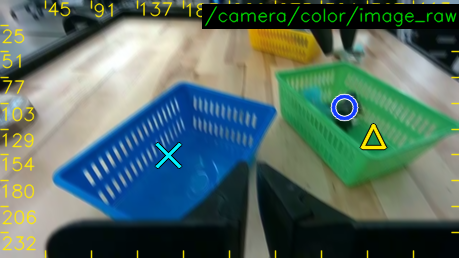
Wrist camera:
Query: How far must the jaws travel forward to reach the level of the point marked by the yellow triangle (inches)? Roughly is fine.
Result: 7
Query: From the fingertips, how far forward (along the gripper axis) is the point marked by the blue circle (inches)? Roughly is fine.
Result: 7
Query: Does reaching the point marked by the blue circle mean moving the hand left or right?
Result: right
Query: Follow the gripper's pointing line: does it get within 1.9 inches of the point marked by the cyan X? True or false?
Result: False.
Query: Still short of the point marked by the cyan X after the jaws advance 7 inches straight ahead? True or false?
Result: False.
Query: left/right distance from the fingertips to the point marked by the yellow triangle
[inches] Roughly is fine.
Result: right: 6
